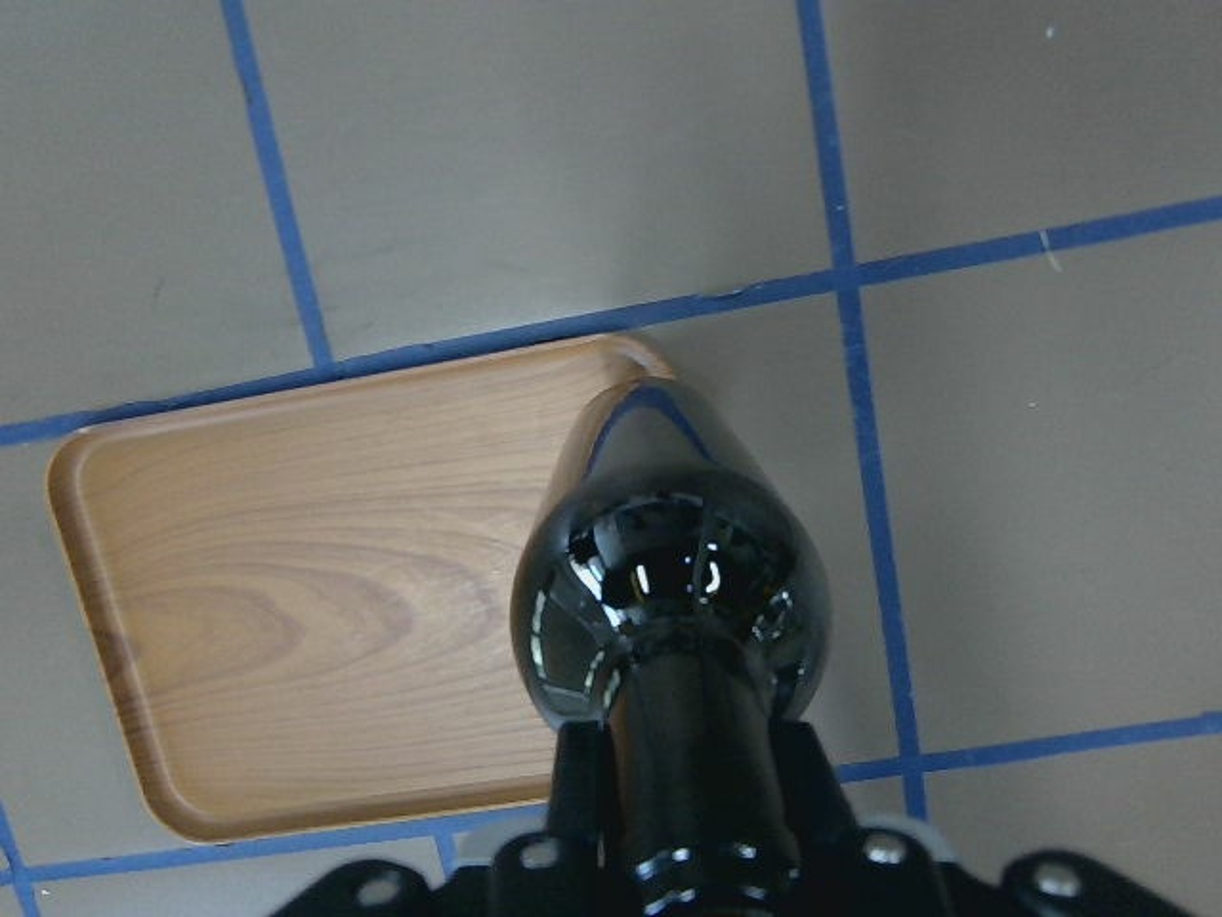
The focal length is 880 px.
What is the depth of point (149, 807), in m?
0.460
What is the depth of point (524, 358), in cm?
40.7
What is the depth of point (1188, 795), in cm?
43.3
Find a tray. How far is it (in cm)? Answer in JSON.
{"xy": [294, 558], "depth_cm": 43.5}
